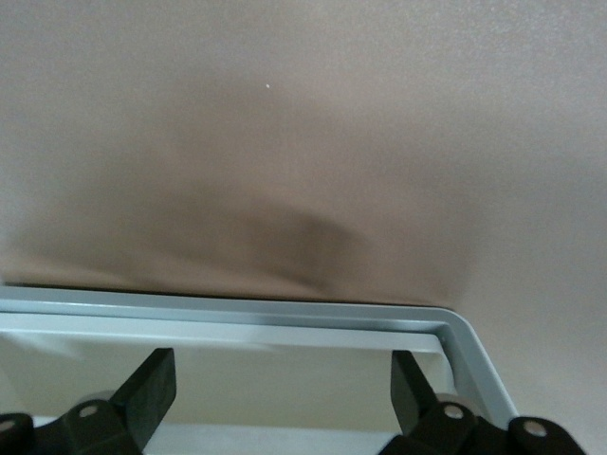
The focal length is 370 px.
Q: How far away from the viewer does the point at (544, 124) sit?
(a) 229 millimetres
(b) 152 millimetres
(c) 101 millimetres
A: b
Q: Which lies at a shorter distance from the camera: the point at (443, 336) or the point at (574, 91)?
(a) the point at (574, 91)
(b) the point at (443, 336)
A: a
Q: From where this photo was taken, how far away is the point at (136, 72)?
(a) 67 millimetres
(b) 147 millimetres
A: b
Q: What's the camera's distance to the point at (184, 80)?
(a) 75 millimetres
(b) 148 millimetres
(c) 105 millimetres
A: b
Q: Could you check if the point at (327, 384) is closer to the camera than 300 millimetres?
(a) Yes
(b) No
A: a
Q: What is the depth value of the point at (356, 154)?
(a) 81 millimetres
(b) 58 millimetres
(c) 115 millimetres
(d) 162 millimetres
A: d
